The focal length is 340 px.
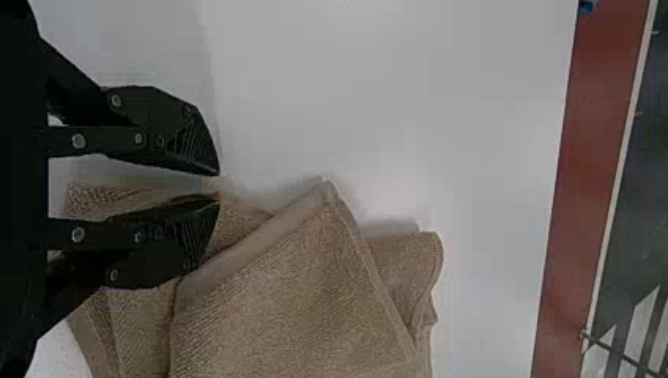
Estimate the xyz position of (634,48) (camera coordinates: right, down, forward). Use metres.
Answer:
(1.831, -0.854, 2.066)

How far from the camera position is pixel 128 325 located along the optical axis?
0.197 metres

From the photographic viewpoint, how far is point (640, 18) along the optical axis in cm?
201.1

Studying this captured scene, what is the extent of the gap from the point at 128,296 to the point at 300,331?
0.120m

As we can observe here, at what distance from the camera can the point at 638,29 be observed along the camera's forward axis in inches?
80.17

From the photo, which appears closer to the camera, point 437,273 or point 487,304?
point 437,273

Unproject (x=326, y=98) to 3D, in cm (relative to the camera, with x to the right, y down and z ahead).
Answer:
(-0.5, -6.1, 23.3)

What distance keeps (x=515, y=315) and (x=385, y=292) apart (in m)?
0.277

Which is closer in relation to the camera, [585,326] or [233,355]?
[233,355]

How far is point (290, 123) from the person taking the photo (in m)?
0.225

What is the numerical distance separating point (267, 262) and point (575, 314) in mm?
3316

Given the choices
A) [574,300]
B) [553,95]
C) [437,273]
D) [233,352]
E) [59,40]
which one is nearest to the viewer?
[59,40]

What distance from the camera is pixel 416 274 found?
0.968 ft

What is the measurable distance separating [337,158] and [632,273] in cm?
405.8

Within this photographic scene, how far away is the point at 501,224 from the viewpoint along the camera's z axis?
37.6 cm

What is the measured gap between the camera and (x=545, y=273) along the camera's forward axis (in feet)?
7.370

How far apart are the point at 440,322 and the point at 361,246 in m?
0.178

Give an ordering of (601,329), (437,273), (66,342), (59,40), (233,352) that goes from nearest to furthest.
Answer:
(59,40), (66,342), (233,352), (437,273), (601,329)

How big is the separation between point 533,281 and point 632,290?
3914mm

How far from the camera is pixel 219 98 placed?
199 millimetres

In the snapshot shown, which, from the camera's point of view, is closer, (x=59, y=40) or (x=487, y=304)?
(x=59, y=40)

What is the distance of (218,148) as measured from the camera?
207 mm

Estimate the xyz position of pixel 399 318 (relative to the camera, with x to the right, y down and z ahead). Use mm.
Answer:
(55, 111, 287)
